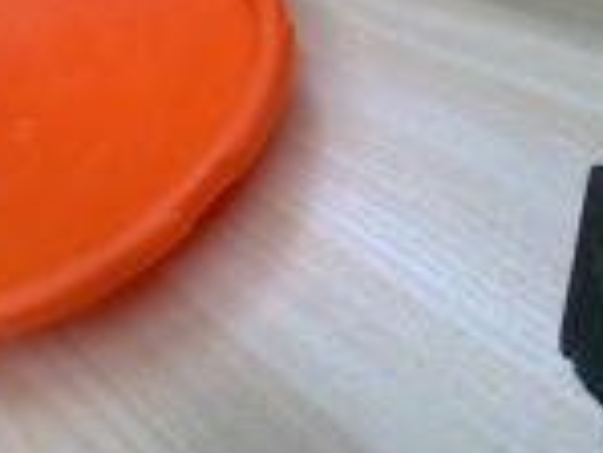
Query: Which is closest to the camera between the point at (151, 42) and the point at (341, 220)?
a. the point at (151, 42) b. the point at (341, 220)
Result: b.
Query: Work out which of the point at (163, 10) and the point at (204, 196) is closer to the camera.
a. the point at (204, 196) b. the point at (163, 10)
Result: a.
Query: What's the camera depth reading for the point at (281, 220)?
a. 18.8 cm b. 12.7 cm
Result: a.
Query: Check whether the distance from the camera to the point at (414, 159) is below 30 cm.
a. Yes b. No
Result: a.
